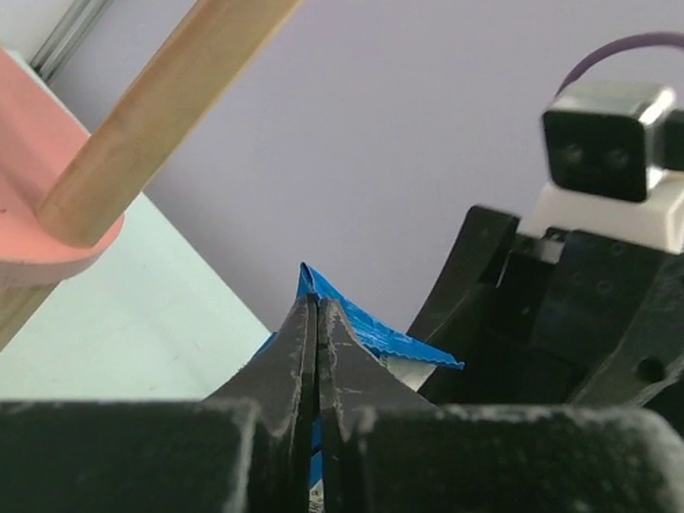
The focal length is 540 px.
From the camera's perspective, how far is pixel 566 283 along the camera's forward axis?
21.3 cm

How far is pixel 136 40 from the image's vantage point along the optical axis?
0.80 m

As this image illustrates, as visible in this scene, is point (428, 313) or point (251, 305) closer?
point (428, 313)

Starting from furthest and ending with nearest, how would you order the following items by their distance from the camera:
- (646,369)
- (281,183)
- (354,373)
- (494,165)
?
1. (281,183)
2. (494,165)
3. (646,369)
4. (354,373)

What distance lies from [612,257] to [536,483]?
0.20m

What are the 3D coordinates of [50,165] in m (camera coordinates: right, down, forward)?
(-0.144, -0.045, 0.258)

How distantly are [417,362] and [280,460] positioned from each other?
0.14m

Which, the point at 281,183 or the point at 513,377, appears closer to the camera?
the point at 513,377

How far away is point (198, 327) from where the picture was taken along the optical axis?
632 mm

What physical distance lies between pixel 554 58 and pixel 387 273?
14.37 inches

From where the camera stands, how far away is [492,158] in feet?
2.42

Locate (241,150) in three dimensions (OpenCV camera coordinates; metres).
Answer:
(-0.151, -0.160, 0.798)

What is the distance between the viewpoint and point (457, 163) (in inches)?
29.41

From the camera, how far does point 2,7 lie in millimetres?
700

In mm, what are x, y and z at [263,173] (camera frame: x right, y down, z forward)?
(-117, -124, 797)

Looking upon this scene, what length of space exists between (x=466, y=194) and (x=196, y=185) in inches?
15.90

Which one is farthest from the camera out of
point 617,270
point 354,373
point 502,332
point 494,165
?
point 494,165

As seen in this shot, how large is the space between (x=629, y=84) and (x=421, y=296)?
0.58 m

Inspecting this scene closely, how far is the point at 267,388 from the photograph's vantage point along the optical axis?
86mm

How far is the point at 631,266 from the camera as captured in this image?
198 mm

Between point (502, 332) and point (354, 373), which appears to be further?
point (502, 332)

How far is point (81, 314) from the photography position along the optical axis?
0.49 meters

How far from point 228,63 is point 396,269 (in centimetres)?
60.2
